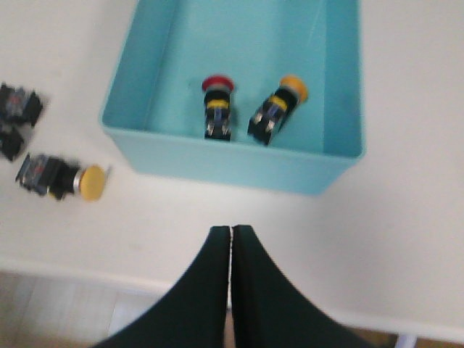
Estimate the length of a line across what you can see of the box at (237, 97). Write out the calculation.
Real span ≈ 24.2 cm
Edges: (107, 97), (360, 97)
Span in the image = 360 - 107 = 253 px
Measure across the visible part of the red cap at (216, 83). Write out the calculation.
Real span ≈ 3.7 cm
Edges: (202, 83), (233, 83)
Span in the image = 233 - 202 = 31 px
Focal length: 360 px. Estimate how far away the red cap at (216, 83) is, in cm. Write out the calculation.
Distance = focal length * real span / span in the image = 360 * 3.7 / 31 = 43.0 cm
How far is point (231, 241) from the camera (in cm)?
10.2
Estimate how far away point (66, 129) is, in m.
0.433
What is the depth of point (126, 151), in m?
0.354
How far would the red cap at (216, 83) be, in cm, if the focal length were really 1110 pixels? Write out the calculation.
Distance = focal length * real span / span in the image = 1110 * 3.7 / 31 = 132.5 cm
